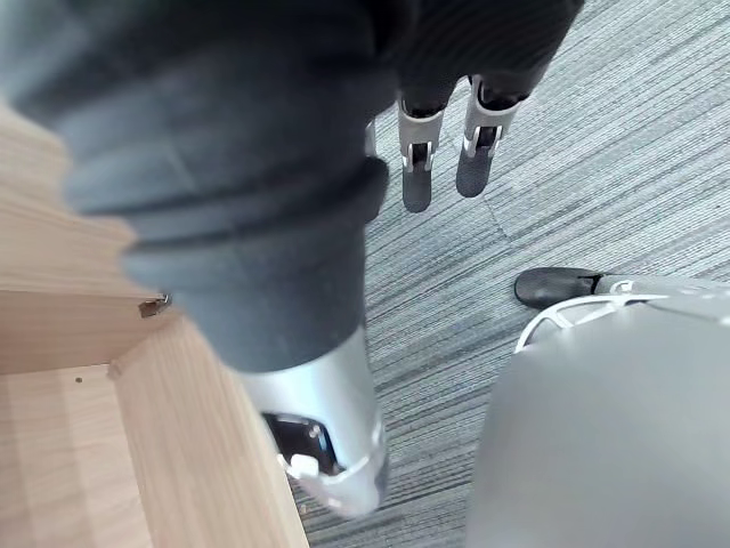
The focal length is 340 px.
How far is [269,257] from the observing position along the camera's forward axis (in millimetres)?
50

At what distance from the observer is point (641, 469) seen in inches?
3.09

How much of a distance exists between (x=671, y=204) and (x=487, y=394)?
15.02 inches

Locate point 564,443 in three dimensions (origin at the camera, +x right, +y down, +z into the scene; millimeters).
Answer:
(58, 44, 97)

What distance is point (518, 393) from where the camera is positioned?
0.130 m

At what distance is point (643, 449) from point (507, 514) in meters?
0.037

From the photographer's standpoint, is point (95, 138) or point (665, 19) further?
point (665, 19)

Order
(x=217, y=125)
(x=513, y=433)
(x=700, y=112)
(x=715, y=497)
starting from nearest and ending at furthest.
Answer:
(x=217, y=125), (x=715, y=497), (x=513, y=433), (x=700, y=112)

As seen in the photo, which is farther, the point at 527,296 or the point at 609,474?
the point at 527,296

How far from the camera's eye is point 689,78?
488 millimetres

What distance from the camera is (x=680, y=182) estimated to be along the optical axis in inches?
19.14

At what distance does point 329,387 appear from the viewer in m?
0.062

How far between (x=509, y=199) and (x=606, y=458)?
21.96 inches

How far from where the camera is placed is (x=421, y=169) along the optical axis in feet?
0.610

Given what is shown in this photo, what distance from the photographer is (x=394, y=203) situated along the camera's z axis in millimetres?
660

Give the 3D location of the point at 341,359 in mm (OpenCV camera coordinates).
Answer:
(-3, 13, 62)

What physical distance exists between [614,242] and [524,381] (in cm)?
50.5

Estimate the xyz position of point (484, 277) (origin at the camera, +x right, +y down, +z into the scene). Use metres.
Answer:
(0.216, -0.014, 0.582)

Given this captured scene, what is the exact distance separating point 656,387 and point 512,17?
3.90 inches

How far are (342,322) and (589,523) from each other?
71mm

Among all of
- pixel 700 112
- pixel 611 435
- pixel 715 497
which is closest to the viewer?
pixel 715 497

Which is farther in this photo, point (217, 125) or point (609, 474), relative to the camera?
point (609, 474)

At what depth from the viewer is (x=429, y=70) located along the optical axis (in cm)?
7.8
